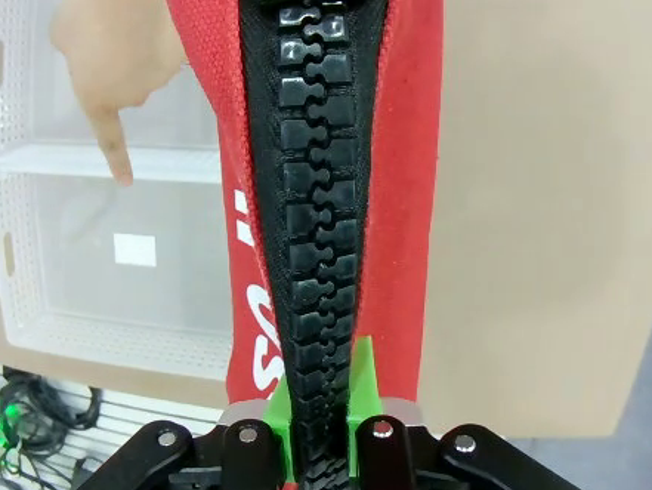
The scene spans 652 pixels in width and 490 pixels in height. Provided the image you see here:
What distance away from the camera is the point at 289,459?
113mm

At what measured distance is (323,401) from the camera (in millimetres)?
112

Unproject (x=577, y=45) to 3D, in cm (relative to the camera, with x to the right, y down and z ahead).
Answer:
(25.9, -20.2, 48.2)

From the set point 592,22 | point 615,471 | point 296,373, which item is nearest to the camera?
point 296,373

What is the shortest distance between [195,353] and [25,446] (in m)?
0.519

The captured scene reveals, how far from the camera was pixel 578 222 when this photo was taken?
0.539 meters

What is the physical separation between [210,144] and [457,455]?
0.484m

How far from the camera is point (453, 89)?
50.7 cm

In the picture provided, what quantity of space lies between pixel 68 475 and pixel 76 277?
1.639 ft

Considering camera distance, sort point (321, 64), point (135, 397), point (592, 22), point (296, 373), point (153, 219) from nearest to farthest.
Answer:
point (321, 64) → point (296, 373) → point (592, 22) → point (153, 219) → point (135, 397)

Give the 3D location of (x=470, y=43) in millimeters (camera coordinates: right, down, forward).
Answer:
(144, -198, 492)

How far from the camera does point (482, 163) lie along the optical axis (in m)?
0.528

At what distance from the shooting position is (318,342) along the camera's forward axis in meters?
0.106

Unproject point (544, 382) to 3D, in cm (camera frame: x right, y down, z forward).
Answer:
(26.5, 16.9, 60.0)

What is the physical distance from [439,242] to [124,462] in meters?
0.488

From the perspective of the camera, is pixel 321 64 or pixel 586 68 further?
pixel 586 68

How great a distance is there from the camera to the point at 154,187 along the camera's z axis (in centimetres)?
55.7

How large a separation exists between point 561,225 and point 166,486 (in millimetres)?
532

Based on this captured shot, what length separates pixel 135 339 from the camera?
585mm

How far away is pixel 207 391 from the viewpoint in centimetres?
63.2

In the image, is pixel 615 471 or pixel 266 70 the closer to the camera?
pixel 266 70

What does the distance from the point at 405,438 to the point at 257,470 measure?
1.17 inches

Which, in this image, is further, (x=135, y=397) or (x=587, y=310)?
(x=135, y=397)
